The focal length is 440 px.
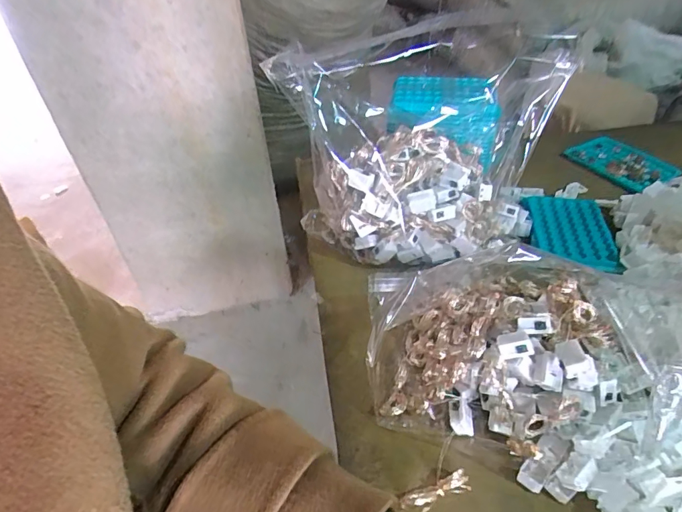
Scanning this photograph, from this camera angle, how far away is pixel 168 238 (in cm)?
117.5

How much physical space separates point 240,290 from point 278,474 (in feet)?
3.655

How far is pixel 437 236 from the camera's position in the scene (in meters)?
0.457

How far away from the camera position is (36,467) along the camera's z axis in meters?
0.145

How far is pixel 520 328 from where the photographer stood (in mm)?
363

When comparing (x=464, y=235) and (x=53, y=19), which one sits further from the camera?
(x=53, y=19)

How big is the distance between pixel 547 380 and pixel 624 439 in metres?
0.067

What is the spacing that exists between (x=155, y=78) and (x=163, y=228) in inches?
14.67

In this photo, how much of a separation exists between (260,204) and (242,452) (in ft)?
2.947

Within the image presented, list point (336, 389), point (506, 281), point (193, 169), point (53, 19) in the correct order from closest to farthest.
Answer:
point (336, 389) < point (506, 281) < point (53, 19) < point (193, 169)

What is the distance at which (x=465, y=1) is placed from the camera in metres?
1.586

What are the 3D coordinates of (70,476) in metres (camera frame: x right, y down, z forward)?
(-0.090, 0.074, 0.148)

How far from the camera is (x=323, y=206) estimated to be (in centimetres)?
50.9

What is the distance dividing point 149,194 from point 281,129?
0.524 m

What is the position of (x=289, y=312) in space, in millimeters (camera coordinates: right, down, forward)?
(-158, 172, 1351)

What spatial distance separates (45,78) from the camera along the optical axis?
84.7 cm

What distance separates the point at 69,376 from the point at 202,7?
0.812 m

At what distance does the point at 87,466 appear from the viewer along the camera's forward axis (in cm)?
15.1

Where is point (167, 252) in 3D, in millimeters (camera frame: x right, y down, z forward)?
(-474, -10, 1215)

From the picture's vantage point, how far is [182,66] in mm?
863

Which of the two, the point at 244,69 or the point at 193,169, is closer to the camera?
the point at 244,69

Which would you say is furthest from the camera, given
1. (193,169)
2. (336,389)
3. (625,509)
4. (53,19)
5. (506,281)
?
(193,169)

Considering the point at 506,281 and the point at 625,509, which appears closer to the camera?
the point at 625,509
